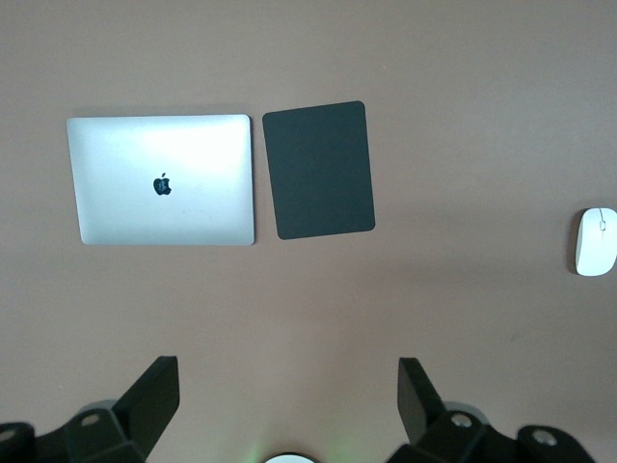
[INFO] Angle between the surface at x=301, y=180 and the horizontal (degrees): 1
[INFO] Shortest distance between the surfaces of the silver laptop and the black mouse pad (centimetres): 2
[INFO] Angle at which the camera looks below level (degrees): 79
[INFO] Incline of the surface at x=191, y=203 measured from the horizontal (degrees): 2
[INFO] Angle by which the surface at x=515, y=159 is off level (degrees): 0
